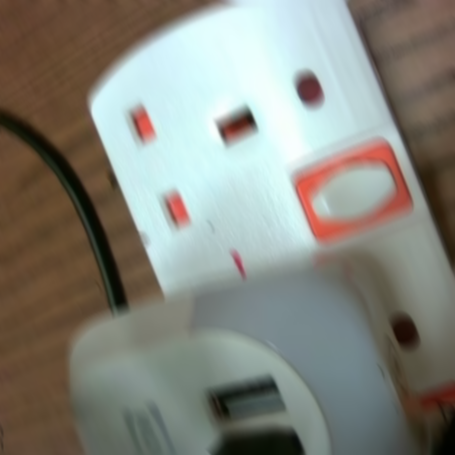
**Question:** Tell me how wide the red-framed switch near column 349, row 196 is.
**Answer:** Just about 1.5cm.

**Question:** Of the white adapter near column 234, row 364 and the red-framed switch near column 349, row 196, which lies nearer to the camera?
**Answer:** The white adapter sits closer.

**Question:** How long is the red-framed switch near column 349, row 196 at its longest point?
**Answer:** Roughly 2.1cm at its longest.

